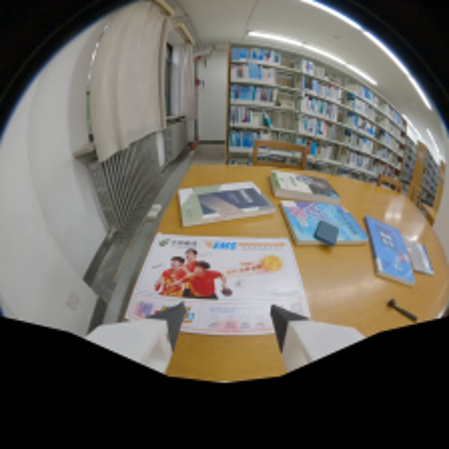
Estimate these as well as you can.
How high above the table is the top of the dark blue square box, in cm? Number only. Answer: 2.3
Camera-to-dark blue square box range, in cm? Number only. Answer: 39.7
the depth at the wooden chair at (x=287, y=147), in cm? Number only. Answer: 110.3
